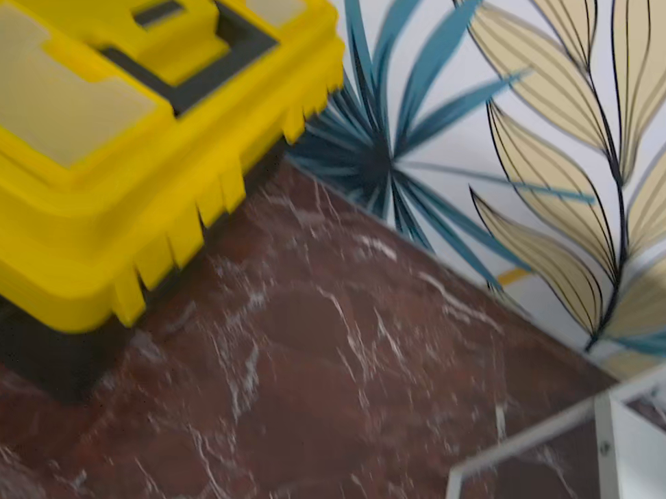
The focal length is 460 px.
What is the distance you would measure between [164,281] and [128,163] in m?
0.058

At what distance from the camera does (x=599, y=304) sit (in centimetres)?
58.9

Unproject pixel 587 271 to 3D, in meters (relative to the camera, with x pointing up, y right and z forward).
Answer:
(-0.028, 0.305, 0.569)

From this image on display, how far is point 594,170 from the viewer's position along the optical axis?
1.659 ft

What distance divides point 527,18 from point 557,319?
351mm

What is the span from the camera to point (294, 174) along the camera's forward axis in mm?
556

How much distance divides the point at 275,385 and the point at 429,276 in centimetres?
25.2

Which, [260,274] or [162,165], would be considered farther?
[260,274]

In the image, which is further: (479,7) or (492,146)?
(492,146)

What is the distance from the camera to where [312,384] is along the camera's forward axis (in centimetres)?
39.3

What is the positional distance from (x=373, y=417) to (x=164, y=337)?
0.624ft

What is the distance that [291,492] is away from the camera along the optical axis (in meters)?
0.328

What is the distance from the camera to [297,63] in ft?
1.191

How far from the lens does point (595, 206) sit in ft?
1.722

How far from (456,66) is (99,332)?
0.415m

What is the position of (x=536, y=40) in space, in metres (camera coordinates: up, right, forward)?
(0.179, 0.188, 0.457)

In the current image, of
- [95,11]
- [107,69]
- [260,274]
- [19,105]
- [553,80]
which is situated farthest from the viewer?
[553,80]

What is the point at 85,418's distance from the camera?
0.979 ft

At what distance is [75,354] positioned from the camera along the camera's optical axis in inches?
9.04

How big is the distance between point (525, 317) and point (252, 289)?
1.180ft

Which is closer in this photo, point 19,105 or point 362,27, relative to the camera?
point 19,105

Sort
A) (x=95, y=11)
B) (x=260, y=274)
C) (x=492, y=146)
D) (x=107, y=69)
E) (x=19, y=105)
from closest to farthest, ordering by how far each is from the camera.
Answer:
(x=19, y=105), (x=107, y=69), (x=95, y=11), (x=260, y=274), (x=492, y=146)

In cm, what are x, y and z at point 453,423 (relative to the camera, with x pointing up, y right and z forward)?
(-15.8, 11.5, 43.4)
